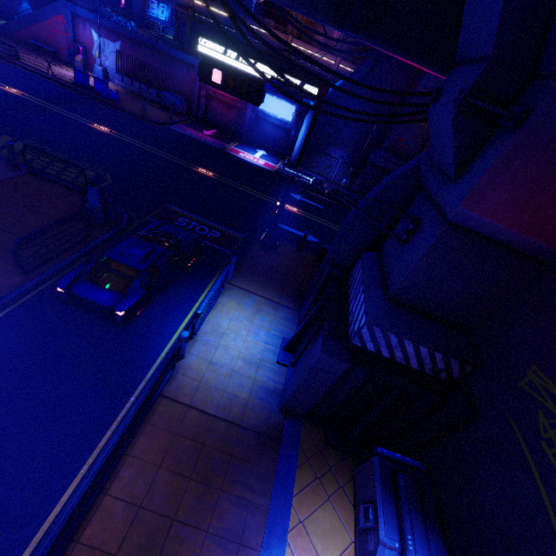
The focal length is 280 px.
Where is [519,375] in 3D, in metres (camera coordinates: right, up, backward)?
(5.00, -2.02, -5.75)

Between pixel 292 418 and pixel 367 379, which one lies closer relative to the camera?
pixel 367 379

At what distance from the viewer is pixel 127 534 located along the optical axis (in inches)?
200

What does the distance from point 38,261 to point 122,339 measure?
13.0 ft

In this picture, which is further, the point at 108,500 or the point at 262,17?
the point at 262,17

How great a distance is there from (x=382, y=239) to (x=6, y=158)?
16316mm

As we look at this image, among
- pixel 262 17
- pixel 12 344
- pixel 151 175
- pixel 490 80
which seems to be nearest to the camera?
pixel 490 80

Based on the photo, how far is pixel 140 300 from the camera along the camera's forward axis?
7.91 meters

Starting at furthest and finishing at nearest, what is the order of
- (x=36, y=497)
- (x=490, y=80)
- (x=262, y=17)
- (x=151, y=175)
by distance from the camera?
(x=262, y=17)
(x=151, y=175)
(x=36, y=497)
(x=490, y=80)

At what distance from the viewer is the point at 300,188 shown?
75.3ft

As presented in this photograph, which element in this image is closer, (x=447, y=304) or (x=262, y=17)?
(x=447, y=304)

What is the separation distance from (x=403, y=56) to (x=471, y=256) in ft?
18.6

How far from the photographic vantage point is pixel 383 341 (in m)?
6.31

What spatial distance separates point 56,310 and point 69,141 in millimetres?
13004

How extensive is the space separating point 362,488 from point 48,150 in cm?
1963

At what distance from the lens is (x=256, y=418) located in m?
7.43

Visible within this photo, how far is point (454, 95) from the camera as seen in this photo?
457cm

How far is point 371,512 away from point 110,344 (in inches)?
297

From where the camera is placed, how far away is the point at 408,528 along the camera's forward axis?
540 cm

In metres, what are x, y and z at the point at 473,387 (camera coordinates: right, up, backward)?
(4.72, -2.62, -6.69)

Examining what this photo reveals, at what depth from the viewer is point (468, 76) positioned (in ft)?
14.2

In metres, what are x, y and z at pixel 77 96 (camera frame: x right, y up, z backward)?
(-15.62, 14.13, -21.69)

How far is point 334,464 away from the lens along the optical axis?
721cm
